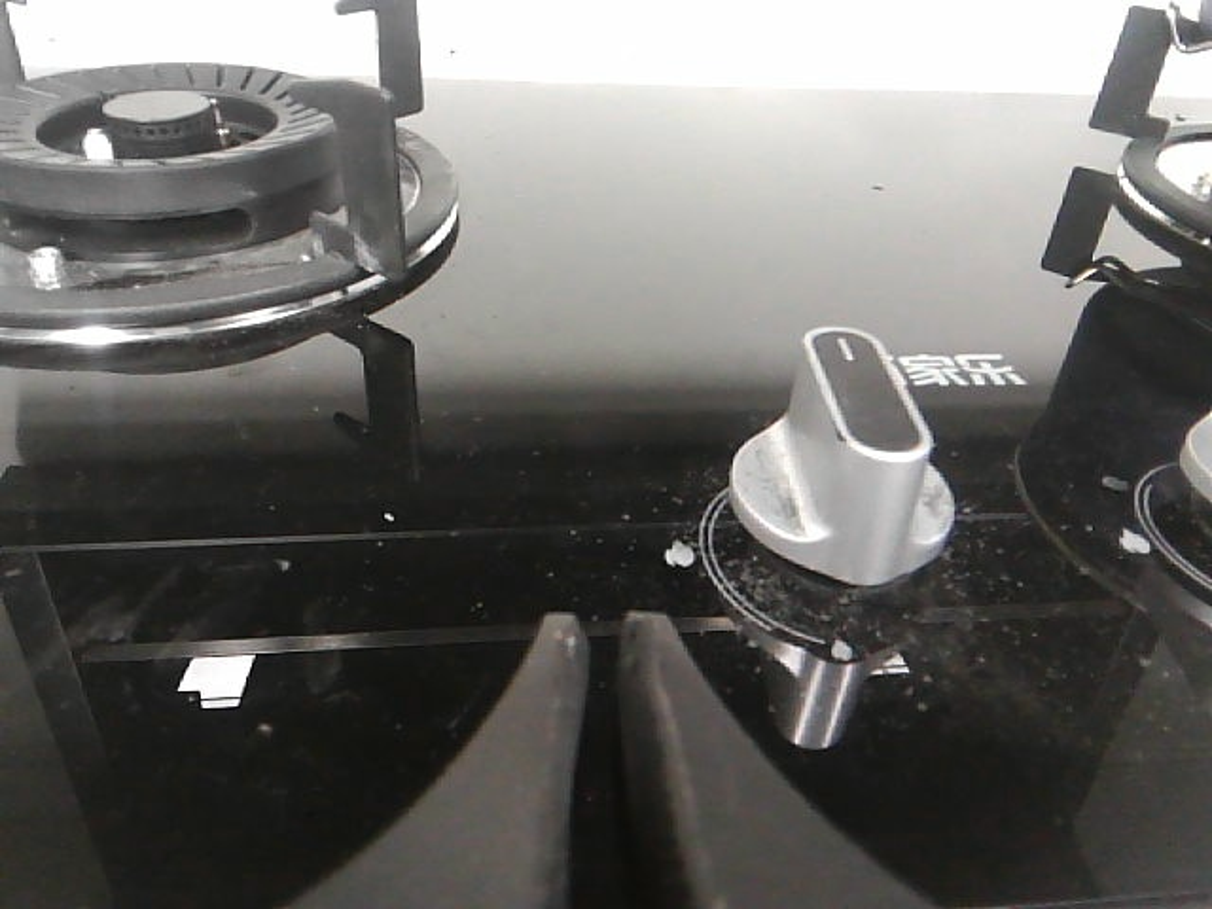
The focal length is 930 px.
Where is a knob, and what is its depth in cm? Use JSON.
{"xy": [839, 491], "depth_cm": 16.4}
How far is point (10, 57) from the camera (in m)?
0.341
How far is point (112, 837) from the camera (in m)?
0.137
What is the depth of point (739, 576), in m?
0.186
